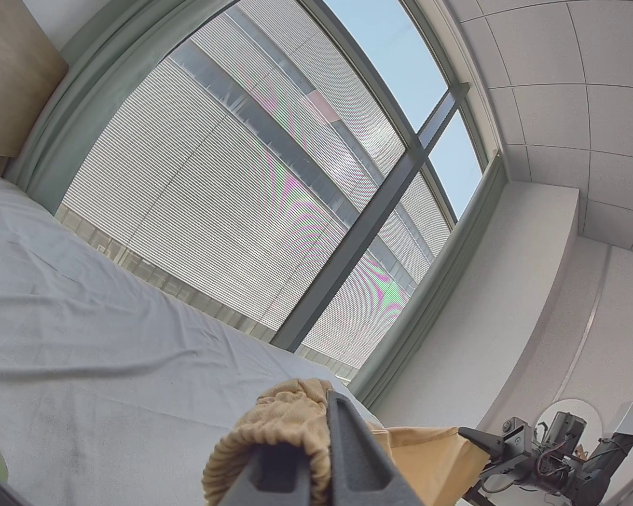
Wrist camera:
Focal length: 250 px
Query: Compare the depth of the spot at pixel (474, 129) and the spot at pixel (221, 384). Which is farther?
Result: The spot at pixel (474, 129)
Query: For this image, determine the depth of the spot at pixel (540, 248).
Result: 1.76m
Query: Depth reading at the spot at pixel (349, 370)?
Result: 1.82m
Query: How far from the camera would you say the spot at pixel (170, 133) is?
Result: 0.94m
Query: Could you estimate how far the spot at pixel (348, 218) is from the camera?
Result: 1.61m
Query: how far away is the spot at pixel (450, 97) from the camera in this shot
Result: 1.82m
